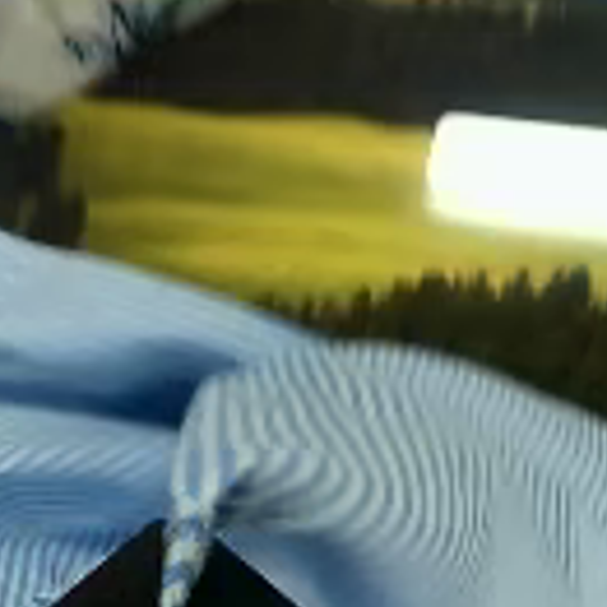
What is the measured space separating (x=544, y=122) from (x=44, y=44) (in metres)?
0.263

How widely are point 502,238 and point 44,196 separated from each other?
23.6cm

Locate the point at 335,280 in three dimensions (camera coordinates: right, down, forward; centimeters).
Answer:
(1.5, -1.1, 53.0)

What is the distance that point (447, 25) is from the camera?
1.854 feet

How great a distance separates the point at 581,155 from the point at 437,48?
0.295 feet

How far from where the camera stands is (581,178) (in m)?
0.531

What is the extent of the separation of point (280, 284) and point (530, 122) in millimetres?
141

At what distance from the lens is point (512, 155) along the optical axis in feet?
1.768

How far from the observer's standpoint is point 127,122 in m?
0.572

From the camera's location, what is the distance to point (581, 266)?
51.7cm

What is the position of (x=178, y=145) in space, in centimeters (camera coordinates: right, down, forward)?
(-6.5, -8.2, 56.3)

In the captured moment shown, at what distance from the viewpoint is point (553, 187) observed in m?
0.532

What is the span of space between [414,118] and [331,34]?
65 millimetres

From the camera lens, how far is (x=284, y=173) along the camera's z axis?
550 mm

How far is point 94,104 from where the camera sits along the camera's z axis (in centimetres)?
57.7

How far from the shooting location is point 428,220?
53.4 centimetres

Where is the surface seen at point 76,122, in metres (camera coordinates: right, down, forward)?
(-0.122, -0.097, 0.575)

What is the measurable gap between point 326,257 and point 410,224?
0.140 ft
